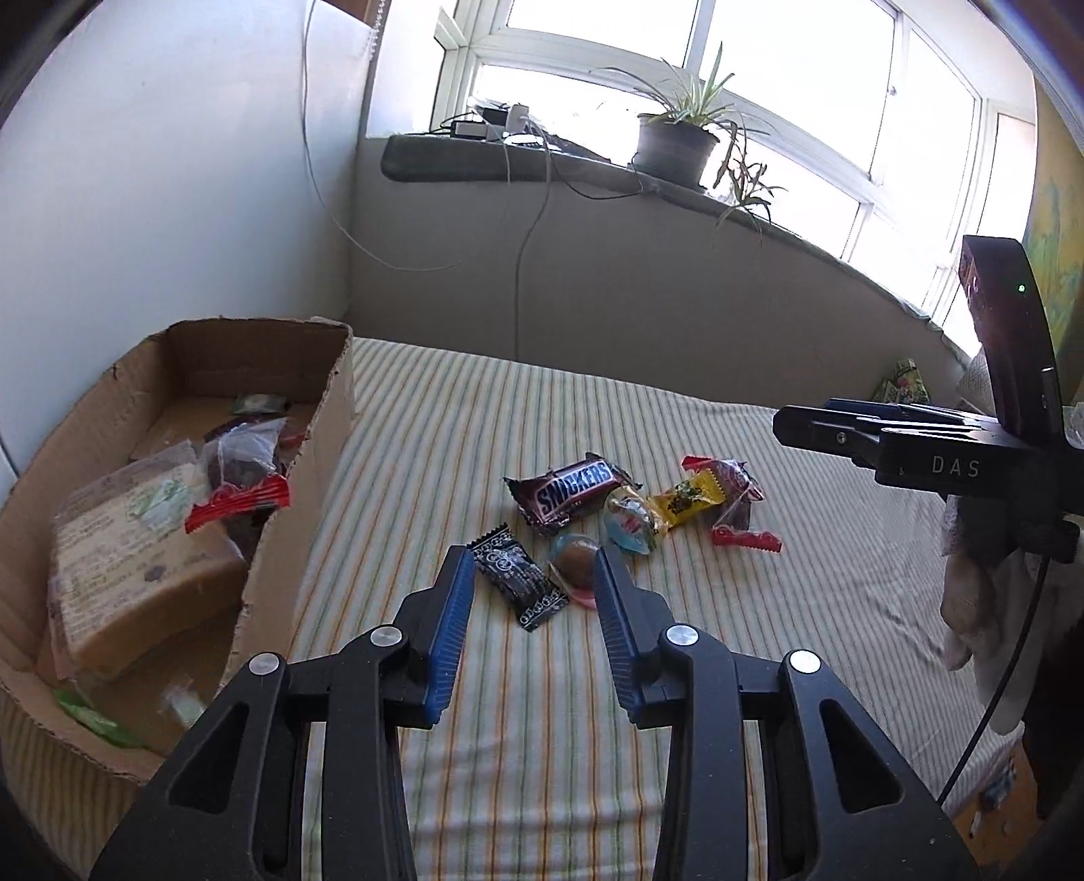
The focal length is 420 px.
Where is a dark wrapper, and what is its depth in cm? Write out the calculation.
Pixel: (502, 558)
Edge pixels: (498, 589), (534, 562)
Size in the image = sqrt((534 - 498)**2 + (589 - 562)**2) = 45 px
Real size ~ 2.1 cm
Distance from the camera = focal length * real size / size in the image = 420 * 2.1 / 45 = 19.6 cm
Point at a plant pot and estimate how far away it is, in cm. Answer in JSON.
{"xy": [671, 151], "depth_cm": 51.7}
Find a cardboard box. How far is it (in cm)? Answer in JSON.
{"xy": [178, 380], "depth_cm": 22.6}
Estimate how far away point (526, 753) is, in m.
0.129
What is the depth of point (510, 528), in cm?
21.9
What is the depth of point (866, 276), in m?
0.592
